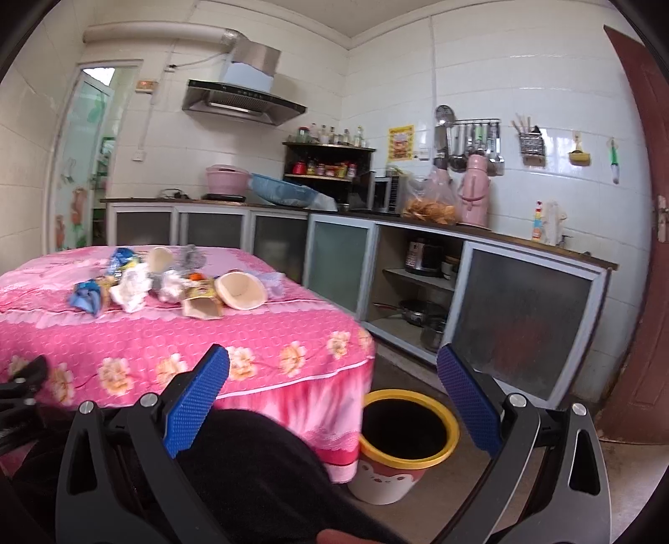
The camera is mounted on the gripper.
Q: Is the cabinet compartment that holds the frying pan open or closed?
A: It is open.
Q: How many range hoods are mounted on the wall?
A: One range hood.
Q: The surface at (503, 342) is how far from the camera? (Unit: m) Leave out the unit.
A: 0.84
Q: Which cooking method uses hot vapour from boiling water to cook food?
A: Steaming.
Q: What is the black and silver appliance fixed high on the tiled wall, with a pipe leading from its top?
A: It is a kitchen extractor hood.
